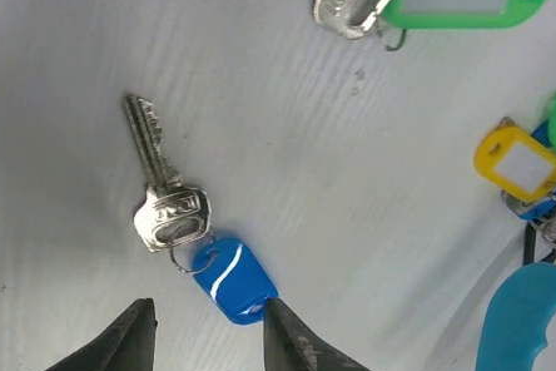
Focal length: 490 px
> Rotate this image 180 degrees: would the blue tag at column 236, row 281 then appear higher than the silver key at column 174, row 216?
yes
> Zoomed in at the bottom of this image and scrolling up, which of the blue tag at column 236, row 281 or the silver key at column 174, row 216 comes into view first?
the blue tag
